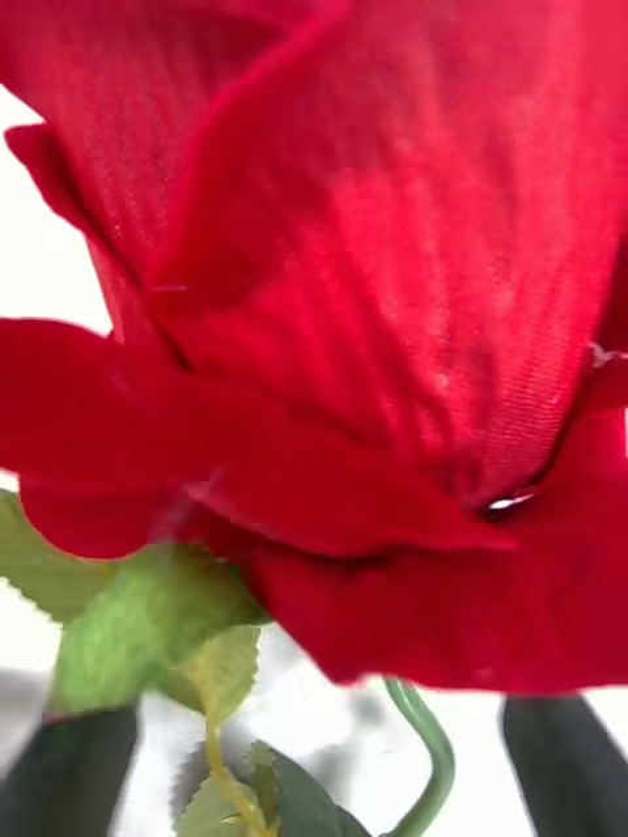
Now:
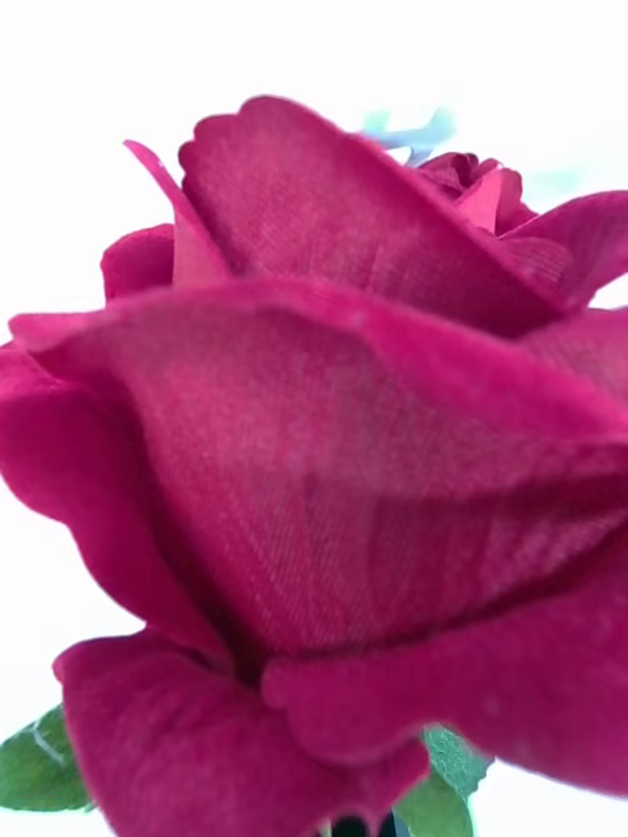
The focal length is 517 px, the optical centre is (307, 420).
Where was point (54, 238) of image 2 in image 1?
out of view
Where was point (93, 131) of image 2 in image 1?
out of view
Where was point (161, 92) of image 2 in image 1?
out of view
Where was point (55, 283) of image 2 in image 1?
out of view
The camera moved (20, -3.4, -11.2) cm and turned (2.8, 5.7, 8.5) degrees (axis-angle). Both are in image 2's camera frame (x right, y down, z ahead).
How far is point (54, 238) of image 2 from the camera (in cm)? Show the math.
Same point in image 1: out of view, so can't triangulate
Estimated depth ~ 21.8 cm
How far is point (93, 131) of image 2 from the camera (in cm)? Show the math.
Same point in image 1: out of view, so can't triangulate
Estimated depth ~ 21.6 cm
